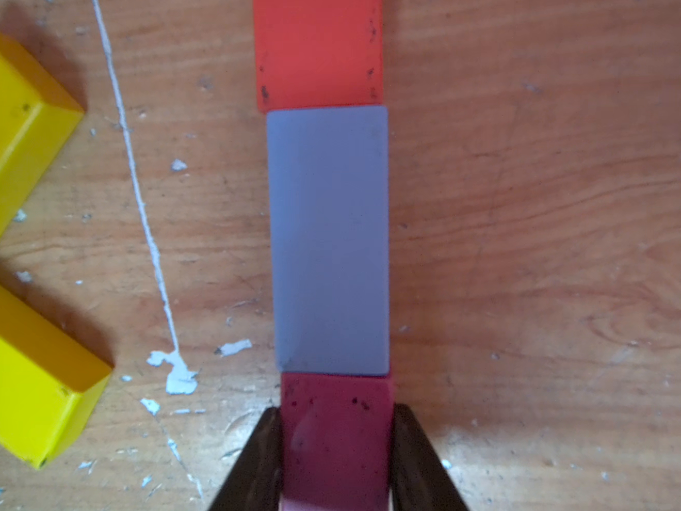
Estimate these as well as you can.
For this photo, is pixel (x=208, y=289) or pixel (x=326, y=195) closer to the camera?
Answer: pixel (x=326, y=195)
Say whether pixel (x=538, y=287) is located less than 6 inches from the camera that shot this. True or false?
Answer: true
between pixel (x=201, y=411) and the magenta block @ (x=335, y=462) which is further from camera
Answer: pixel (x=201, y=411)
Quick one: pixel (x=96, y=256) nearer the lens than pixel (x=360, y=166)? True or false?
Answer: false
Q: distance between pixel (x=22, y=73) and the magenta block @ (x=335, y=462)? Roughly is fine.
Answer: 5 inches
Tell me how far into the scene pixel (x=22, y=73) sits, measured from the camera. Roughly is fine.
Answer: 3 inches
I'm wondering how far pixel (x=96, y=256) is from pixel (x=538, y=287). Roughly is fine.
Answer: 5 inches
